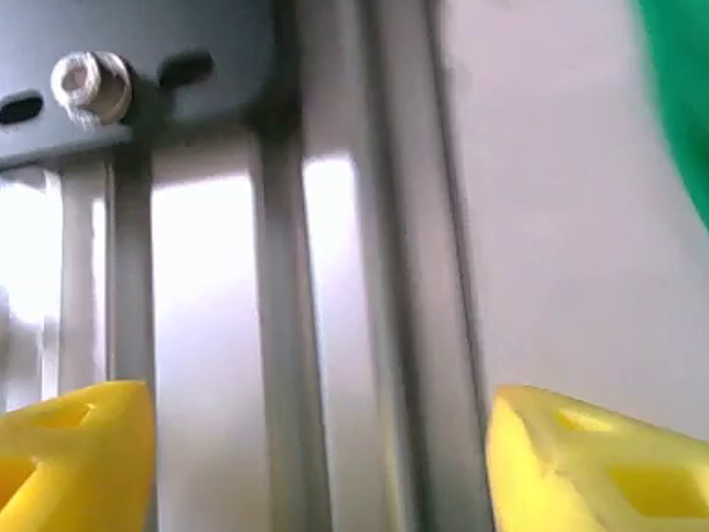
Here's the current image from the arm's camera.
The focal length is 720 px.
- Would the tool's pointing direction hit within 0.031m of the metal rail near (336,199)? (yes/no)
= Yes.
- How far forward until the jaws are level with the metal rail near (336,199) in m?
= 0.035
